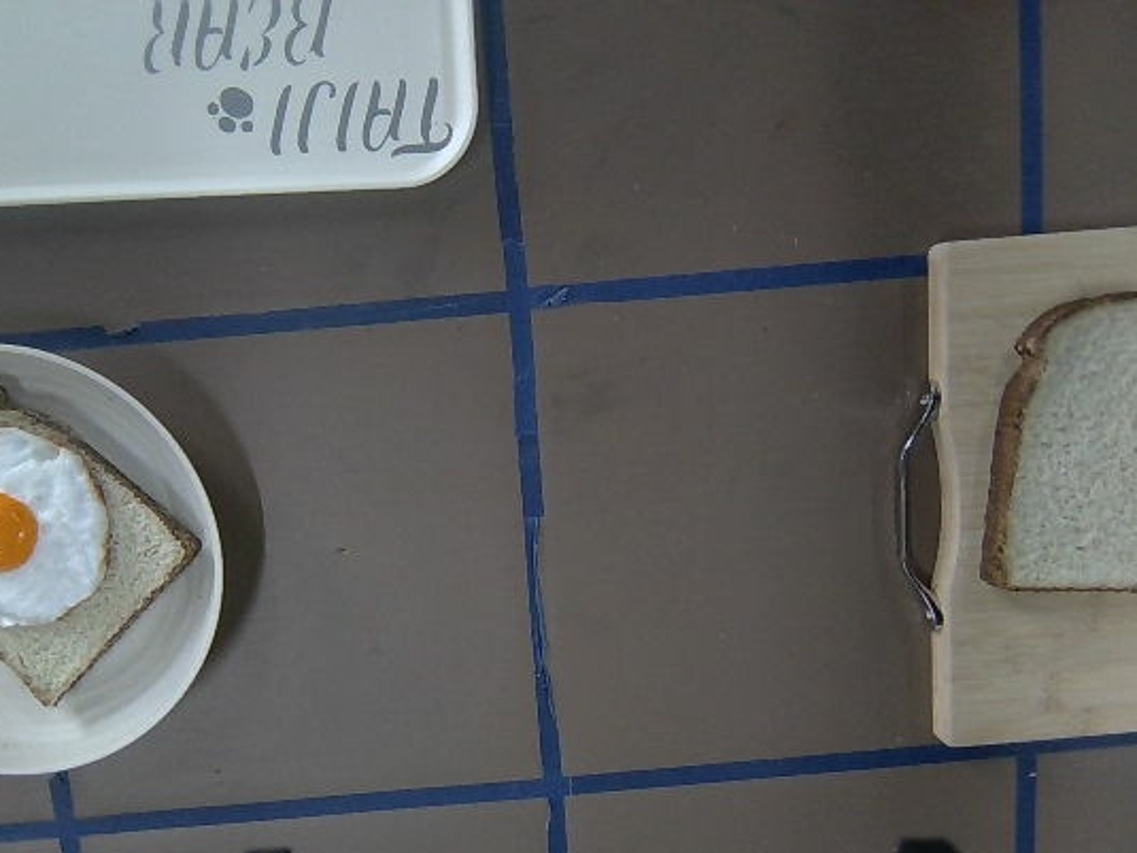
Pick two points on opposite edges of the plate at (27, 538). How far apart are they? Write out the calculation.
Real size ≈ 19.8 cm
Edges: (27, 349), (27, 773)
Size in pixels = 773 - 349 = 424 px
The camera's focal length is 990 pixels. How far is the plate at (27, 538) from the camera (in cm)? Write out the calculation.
Depth = focal length * real size / size in pixels = 990 * 19.8 / 424 = 46.2 cm
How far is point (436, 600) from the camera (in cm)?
47.9
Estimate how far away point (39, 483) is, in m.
0.441
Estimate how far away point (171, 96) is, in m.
0.437
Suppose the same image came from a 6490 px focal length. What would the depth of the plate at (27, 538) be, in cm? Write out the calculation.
Depth = focal length * real size / size in pixels = 6490 * 19.8 / 424 = 303.1 cm
